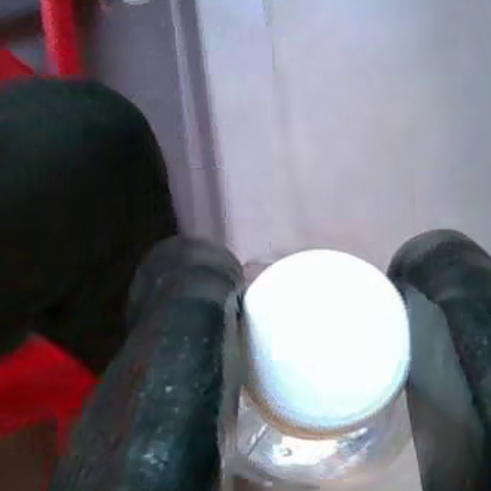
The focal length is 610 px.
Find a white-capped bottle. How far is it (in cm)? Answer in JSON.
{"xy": [325, 338], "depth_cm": 8.6}
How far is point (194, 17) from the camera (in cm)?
77.3
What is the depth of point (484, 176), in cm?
66.1
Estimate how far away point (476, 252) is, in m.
0.087
